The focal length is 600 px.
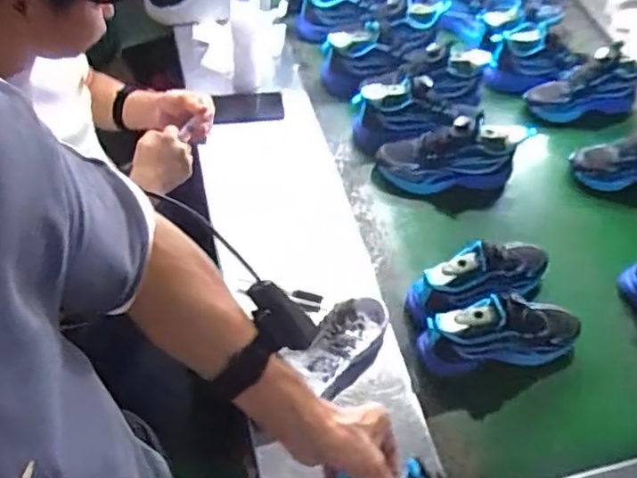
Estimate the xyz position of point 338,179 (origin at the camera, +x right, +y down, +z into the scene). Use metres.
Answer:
(0.039, -0.113, 1.147)

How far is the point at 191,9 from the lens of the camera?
4.503 ft

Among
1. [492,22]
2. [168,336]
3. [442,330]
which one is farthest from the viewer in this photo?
[492,22]

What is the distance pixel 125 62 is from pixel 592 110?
4.860 ft

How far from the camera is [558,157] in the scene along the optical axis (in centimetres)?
119.3

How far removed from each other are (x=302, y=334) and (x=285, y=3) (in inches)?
41.98

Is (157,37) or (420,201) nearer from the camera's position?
(420,201)

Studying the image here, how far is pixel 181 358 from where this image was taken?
19.87 inches

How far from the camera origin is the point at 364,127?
1.172 metres

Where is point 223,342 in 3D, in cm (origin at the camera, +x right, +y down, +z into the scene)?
(-7.8, 8.5, 49.1)

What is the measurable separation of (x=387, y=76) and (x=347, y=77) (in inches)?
3.56

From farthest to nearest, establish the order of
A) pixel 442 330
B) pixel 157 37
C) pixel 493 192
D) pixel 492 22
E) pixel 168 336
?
pixel 157 37
pixel 492 22
pixel 493 192
pixel 442 330
pixel 168 336

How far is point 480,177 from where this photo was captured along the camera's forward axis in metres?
1.108

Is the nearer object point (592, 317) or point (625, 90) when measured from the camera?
point (592, 317)

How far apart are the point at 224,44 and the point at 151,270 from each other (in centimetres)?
106.5

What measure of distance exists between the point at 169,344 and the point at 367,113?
756 mm

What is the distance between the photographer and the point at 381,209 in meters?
1.109

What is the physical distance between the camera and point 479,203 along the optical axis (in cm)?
115.5

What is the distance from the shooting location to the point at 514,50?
4.311ft

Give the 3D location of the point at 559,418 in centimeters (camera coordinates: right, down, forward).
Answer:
(36.2, 27.0, 90.4)

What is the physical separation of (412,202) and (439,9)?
1.660ft

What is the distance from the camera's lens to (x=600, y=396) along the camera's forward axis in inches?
40.30

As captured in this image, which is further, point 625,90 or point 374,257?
point 625,90
